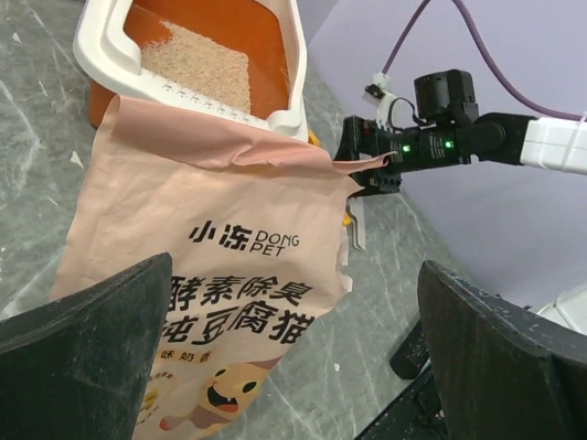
<question>What is the depth value of the point at [526, 191] in mm?</question>
<answer>764 mm from the camera.</answer>
<question>The point at [284, 189] to the point at [539, 345], how far in mm?</question>
<answer>It's about 165 mm.</answer>
<question>distance from the point at [273, 87] to the point at [569, 430] in mm?</question>
<answer>The distance is about 671 mm.</answer>
<question>So how far is the point at [330, 128] from the point at [526, 191] in mm?</question>
<answer>About 387 mm, straight-line.</answer>
